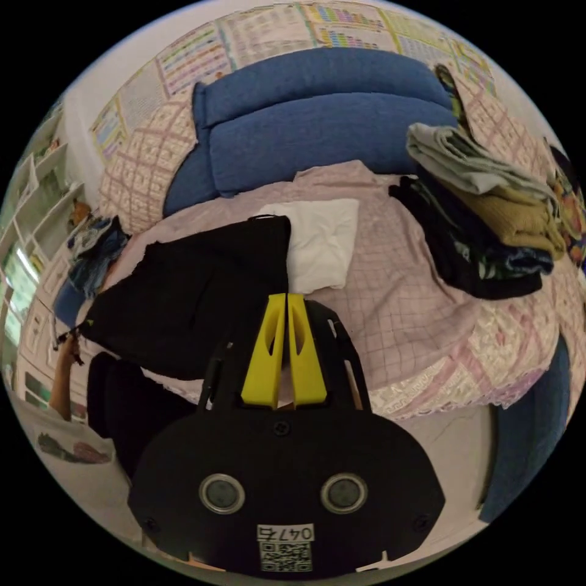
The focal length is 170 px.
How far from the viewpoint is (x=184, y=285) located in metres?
0.466

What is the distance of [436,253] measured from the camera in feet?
1.019

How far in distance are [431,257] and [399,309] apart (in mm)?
171

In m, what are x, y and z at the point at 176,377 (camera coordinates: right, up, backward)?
(-0.293, -0.192, -0.339)

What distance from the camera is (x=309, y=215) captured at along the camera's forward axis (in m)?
0.542

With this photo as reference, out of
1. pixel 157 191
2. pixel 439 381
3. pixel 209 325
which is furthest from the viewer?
pixel 157 191

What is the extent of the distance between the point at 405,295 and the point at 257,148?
36.02 inches

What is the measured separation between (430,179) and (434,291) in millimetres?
415

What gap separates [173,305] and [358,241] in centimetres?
57.7

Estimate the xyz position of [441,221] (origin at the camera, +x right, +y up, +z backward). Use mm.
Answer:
(390, 208, -332)

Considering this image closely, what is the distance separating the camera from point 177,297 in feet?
1.482

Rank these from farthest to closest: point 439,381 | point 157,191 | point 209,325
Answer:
point 157,191
point 209,325
point 439,381

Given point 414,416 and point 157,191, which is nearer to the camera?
point 414,416

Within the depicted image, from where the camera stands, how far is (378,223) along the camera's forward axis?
487 mm

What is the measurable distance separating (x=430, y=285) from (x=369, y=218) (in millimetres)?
308

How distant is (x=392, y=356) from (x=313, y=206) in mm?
552

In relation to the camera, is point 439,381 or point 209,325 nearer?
point 439,381

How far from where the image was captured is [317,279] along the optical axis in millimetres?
375

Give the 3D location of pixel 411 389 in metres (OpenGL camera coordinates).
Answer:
(0.229, -0.178, -0.268)

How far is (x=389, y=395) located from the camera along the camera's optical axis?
277 mm

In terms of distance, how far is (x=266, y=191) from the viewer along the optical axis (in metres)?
0.796

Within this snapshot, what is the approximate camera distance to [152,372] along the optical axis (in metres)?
0.364

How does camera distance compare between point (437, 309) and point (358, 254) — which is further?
point (358, 254)
